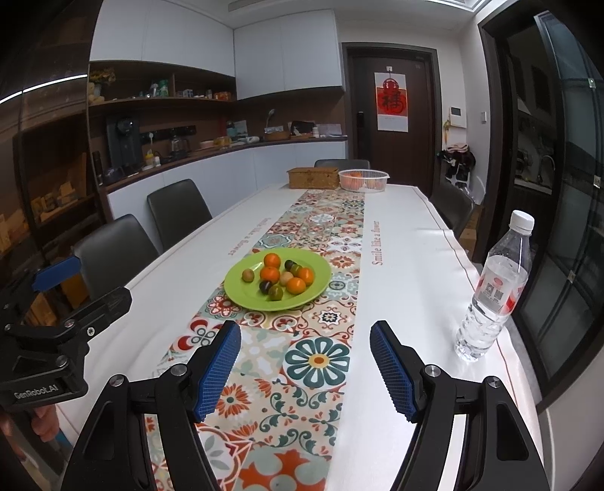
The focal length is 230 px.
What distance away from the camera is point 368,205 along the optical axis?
2.928 feet

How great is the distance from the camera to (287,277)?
454 mm

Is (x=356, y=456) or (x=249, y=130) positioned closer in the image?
(x=356, y=456)

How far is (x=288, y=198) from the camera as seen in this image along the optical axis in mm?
1047

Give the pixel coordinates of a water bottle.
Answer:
(490, 291)

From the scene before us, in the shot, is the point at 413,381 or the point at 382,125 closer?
the point at 413,381

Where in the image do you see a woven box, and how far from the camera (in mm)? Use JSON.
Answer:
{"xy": [313, 177], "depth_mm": 1144}

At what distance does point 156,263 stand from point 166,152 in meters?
1.402

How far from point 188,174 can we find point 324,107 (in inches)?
58.65

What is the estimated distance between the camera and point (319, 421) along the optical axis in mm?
229

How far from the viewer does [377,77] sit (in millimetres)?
1790

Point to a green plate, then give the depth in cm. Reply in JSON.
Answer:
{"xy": [241, 292], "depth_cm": 44.0}

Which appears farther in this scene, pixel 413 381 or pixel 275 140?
pixel 275 140

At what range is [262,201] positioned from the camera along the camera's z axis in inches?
40.81

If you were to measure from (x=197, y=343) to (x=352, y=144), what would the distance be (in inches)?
87.82

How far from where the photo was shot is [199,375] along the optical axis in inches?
2.87

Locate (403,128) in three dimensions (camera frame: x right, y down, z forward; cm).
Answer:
(103.0, -138.9, 201.7)

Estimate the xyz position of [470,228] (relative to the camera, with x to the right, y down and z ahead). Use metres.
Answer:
(1.527, -0.289, 1.747)

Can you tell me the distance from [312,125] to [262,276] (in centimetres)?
208.6

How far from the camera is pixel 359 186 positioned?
105.4 cm
